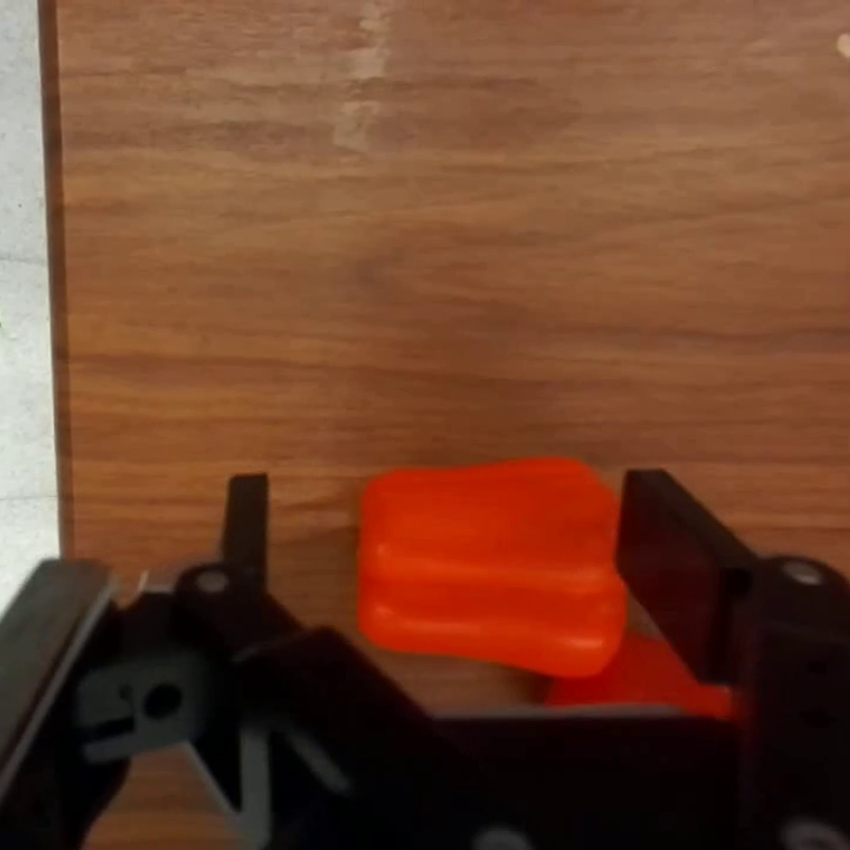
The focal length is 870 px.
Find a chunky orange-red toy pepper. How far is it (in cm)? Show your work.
Position in the image: (491, 586)
Edges: (492, 465), (492, 660)
Span in pixels = 660 - 465 = 195 px
True span ~ 4.2 cm
Distance from the camera = focal length * true span / span in pixels = 870 * 4.2 / 195 = 18.7 cm
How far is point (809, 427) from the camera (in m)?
0.22
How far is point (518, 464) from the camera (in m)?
0.20
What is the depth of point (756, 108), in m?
0.21
